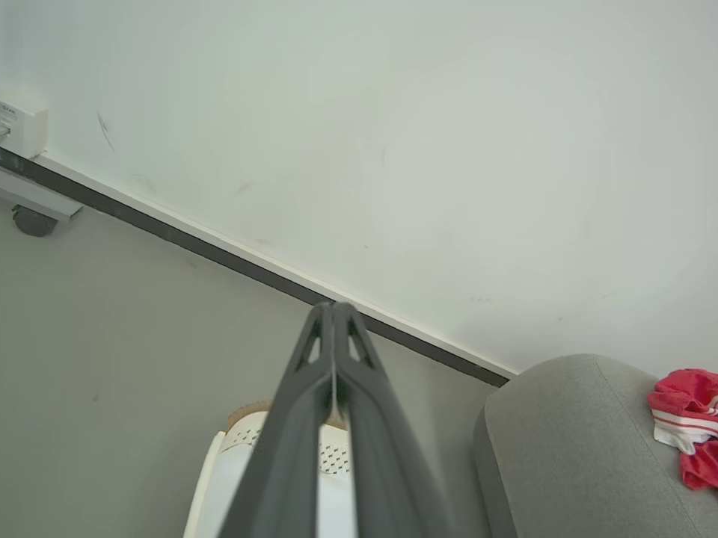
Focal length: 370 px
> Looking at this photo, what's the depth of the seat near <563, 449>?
21 in
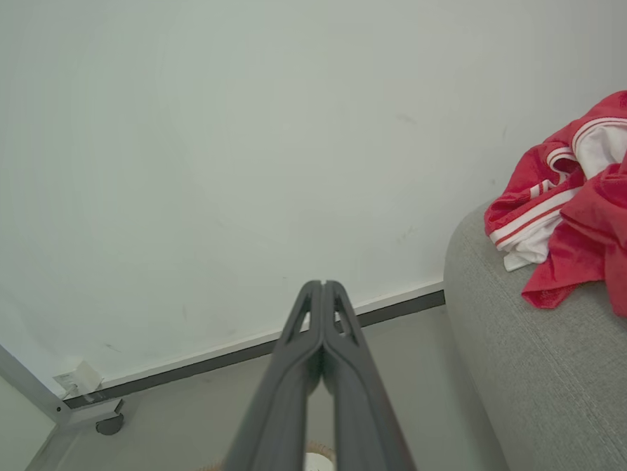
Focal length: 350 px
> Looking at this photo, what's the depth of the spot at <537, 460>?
9 in
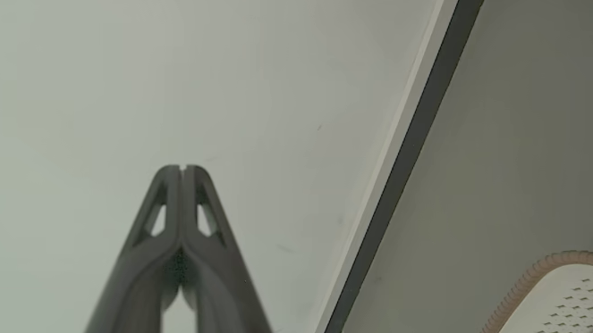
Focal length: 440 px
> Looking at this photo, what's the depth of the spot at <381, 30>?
27 in
